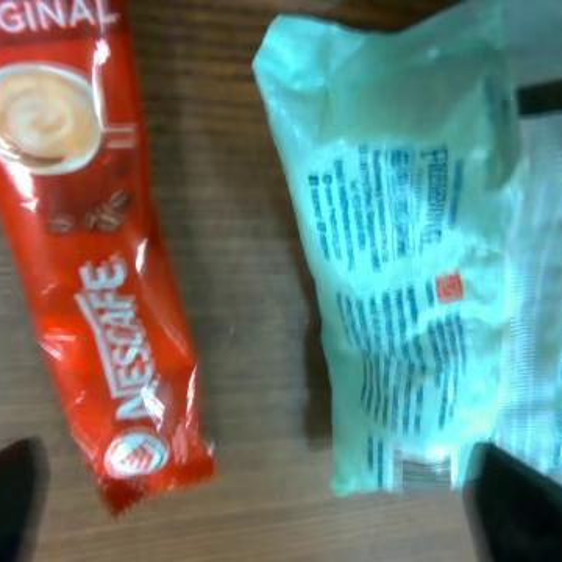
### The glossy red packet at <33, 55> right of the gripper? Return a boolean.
False

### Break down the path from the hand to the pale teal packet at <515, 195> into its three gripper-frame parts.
Right: 4.3 cm, then up: 4.9 cm, then forward: 1.0 cm

